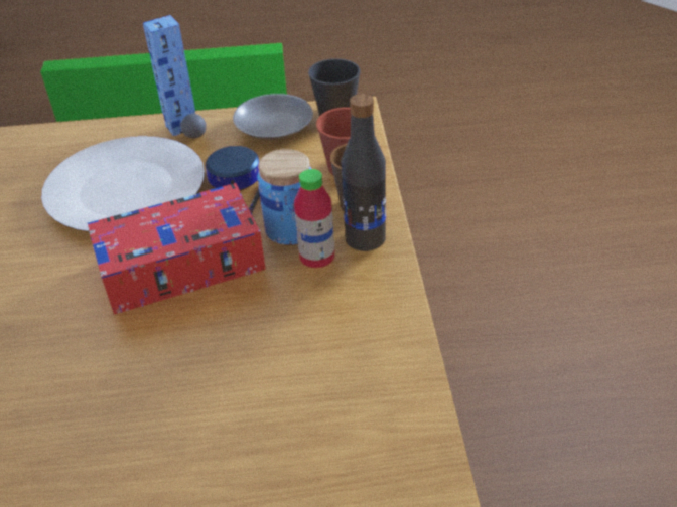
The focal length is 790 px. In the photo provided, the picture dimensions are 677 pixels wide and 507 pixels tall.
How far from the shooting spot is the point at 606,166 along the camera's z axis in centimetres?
273.4

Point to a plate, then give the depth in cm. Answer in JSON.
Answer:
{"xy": [120, 179], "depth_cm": 128.0}

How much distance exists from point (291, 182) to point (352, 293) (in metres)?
0.171

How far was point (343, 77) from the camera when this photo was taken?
1.401 m

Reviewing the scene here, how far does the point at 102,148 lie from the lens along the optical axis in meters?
1.329

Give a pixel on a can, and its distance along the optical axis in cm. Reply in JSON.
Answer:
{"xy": [233, 167], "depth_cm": 123.9}

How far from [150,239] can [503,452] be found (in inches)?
45.87

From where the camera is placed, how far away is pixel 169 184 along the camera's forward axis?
1.265 meters

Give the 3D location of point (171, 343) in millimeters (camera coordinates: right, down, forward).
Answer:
(-213, 115, 1015)

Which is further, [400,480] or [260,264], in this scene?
[260,264]

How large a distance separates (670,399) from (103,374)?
152.8 centimetres

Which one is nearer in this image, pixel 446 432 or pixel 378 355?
pixel 446 432

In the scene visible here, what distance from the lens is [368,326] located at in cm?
102.2

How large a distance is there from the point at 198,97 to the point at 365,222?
75.64 inches

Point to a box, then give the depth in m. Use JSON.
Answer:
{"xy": [169, 70], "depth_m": 1.301}

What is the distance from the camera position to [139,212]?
1.104 m

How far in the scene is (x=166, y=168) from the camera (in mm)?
1297

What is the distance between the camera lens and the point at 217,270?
107.7 cm

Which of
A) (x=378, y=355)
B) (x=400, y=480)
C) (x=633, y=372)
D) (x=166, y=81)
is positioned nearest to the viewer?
(x=400, y=480)

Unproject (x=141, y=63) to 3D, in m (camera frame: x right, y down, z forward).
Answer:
(-0.684, -0.660, 2.758)
